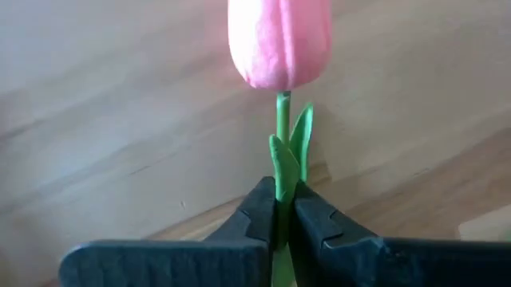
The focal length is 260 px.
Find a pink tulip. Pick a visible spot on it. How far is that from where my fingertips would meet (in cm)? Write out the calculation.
Where the fingertips would meet: at (281, 191), depth ≈ 11.0 cm
Pink tulip: at (279, 28), depth ≈ 7.0 cm
Ahead = object depth − fingertip depth = 7.0 − 11.0 = -4.0 cm
Right of the fingertips ≈ -0.4 cm
Down from the fingertips ≈ -5.1 cm
Straight-line distance = √(ahead² + right² + down²) = √((-4.0)² + (-0.4)² + (-5.1)²) = 6.5 cm
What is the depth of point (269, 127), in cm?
11.1
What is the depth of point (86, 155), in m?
0.11
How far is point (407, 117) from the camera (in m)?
0.11
